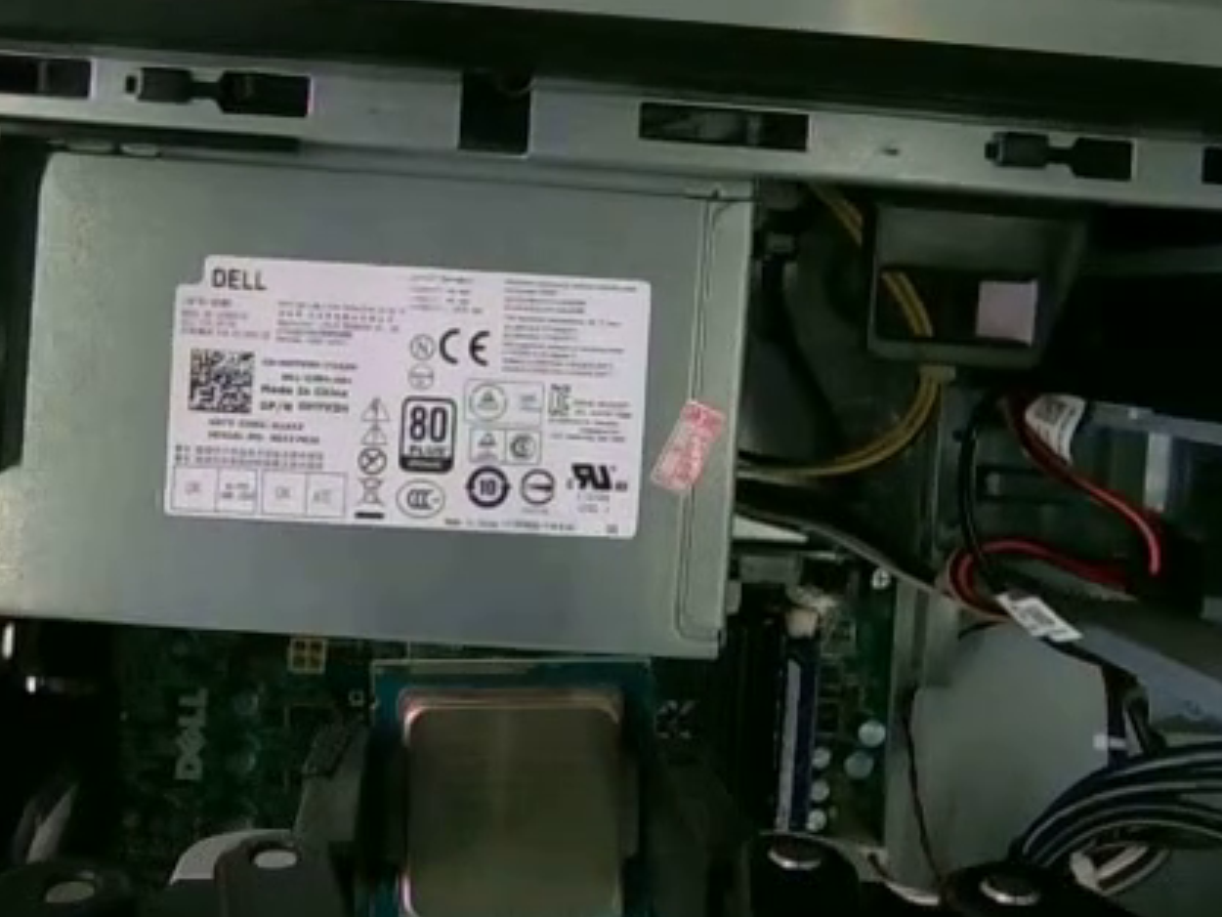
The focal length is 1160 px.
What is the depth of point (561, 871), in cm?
15.2
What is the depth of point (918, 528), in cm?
34.7
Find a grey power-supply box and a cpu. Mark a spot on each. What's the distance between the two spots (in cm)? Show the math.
Grey power-supply box: pixel (361, 394), depth ≈ 19.0 cm
Cpu: pixel (511, 807), depth ≈ 15.1 cm
Offset in the image plane ≈ 5.6 cm
Depth offset = 19.0 - 15.1 = 3.9 cm
Distance = √(offset in the image plane² + depth offset²) = √(5.6² + 3.9²) = 6.8 cm
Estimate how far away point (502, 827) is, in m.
0.15
